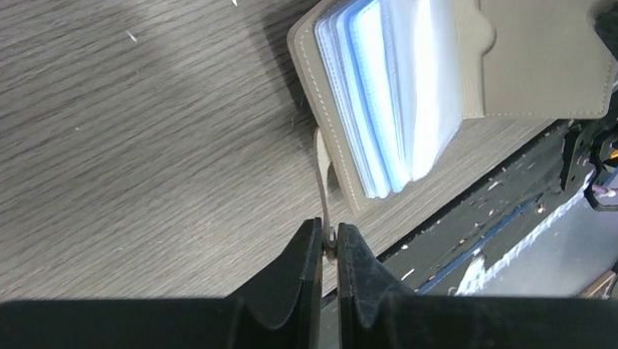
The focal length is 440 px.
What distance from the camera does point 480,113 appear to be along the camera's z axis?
226 mm

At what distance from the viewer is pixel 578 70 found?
0.188m

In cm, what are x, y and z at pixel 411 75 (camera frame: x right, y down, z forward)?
(4.1, -3.9, 17.0)

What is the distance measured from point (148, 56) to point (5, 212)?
64mm

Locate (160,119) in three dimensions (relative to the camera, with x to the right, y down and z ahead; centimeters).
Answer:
(-5.0, -1.9, 15.0)

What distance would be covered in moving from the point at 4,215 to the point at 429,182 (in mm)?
208

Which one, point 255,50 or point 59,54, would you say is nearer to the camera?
point 59,54

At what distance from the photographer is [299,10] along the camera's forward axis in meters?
0.160

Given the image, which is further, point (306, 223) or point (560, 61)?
point (560, 61)

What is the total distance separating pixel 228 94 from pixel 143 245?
0.217ft

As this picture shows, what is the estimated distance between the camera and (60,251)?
152mm

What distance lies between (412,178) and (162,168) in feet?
0.361

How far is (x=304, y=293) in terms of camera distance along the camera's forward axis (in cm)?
8.6

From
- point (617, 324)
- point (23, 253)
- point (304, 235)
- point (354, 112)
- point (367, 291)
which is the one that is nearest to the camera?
point (617, 324)

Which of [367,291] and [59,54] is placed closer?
[367,291]

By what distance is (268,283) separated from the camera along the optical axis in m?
0.089

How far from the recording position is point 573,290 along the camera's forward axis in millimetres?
593

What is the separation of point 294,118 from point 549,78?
0.397ft

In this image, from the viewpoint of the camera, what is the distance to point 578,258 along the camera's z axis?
0.530m

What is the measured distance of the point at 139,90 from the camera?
14.2 centimetres

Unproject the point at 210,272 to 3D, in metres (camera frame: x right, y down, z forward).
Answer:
(-0.043, 0.043, 0.195)

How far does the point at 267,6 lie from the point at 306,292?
106 mm

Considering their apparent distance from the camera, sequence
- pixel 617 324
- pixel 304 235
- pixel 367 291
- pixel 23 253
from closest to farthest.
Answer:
pixel 617 324
pixel 367 291
pixel 304 235
pixel 23 253
